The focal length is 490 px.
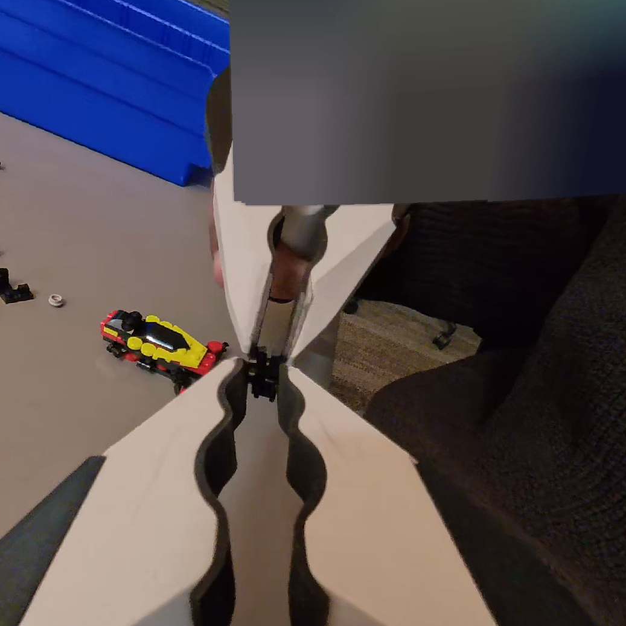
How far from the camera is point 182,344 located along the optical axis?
27.1cm

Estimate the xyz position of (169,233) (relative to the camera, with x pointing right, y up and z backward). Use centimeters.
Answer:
(-11.7, 6.0, -40.4)

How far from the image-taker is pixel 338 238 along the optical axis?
169mm

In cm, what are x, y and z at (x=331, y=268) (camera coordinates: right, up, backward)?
(0.5, 1.2, -16.0)

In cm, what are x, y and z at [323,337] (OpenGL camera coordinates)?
(0.6, -2.1, -37.4)

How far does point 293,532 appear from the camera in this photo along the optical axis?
0.225 metres

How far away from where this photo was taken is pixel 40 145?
1.421ft

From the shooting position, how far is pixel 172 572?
64 mm

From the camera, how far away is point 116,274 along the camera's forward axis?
1.095ft

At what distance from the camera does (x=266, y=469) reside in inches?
9.90

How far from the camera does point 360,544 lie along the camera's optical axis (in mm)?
72

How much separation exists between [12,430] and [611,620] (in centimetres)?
24.8

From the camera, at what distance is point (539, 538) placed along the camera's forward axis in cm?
18.5
